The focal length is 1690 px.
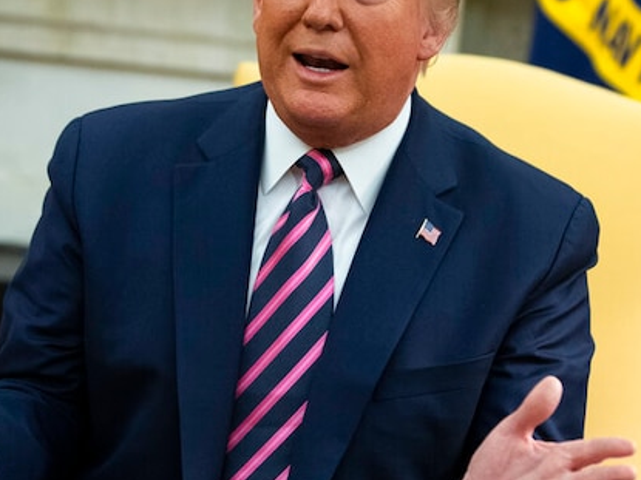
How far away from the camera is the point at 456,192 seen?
2012 mm

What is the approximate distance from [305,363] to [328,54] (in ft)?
1.14

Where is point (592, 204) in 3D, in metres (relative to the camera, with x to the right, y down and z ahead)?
(0.35, -0.05, 2.20)

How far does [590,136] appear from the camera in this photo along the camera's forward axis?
7.93 feet

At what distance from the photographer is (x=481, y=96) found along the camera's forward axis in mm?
2462

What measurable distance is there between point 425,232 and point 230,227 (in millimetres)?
224

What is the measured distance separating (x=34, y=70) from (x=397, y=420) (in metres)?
2.82

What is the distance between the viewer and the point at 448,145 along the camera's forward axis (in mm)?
2060

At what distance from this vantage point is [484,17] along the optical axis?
4.43 m

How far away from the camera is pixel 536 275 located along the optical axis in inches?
76.9

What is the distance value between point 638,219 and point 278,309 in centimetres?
68

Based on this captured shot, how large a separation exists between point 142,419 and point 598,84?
78.2 inches

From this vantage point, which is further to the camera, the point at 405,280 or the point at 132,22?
the point at 132,22

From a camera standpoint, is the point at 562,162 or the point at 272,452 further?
the point at 562,162

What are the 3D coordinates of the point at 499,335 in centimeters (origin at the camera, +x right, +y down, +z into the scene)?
(20, 11, 192)

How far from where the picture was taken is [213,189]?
6.48 ft

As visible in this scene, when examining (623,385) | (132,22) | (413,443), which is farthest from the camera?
(132,22)

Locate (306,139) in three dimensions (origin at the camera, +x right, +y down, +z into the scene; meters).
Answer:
(-0.02, -0.12, 2.00)

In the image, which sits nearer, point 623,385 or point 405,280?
point 405,280

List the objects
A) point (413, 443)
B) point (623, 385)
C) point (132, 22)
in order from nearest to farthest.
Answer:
point (413, 443), point (623, 385), point (132, 22)

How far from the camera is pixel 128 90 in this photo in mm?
4478

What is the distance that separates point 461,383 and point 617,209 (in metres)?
0.59

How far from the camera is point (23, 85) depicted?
4.50m
